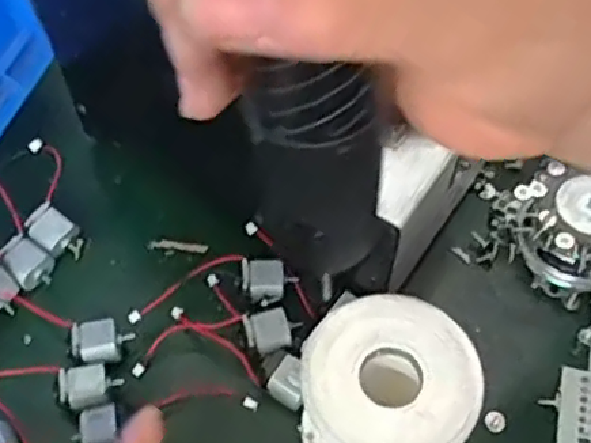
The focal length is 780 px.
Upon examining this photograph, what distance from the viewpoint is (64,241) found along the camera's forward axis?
0.373 m

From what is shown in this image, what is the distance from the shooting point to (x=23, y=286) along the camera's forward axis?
361mm

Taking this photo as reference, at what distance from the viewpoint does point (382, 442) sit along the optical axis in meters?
0.270

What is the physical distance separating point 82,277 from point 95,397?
7.3 centimetres

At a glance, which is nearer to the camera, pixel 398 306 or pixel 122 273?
pixel 398 306

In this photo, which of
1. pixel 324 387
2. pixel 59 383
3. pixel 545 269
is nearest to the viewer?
pixel 324 387

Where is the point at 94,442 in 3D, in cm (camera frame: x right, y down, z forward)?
(-8.3, 9.1, 31.8)

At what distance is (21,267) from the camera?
1.185 feet

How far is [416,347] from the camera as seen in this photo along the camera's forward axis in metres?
0.286

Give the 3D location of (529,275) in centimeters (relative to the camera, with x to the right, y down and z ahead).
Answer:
(10.9, 2.5, 36.9)

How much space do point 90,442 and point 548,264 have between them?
0.715ft

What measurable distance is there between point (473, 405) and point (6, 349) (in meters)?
0.211

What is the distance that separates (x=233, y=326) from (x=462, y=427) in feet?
0.378

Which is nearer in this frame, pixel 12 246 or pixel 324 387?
pixel 324 387

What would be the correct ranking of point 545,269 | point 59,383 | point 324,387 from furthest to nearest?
point 545,269 > point 59,383 > point 324,387

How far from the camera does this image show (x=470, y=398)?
277 millimetres

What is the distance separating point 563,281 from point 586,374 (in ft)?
0.142

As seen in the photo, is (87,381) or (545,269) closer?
(87,381)

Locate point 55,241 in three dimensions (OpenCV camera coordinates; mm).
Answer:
(-115, 9, 371)

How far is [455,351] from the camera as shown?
286 millimetres

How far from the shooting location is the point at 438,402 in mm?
275

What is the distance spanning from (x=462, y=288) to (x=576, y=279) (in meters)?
0.051

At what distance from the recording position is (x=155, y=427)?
0.288 m
